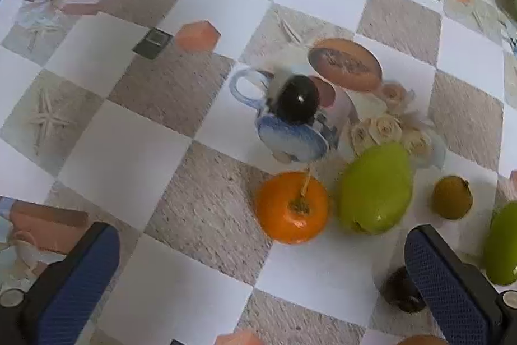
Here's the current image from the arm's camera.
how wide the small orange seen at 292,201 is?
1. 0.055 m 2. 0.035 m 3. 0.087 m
2
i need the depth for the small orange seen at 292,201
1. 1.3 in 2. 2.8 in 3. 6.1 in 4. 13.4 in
3
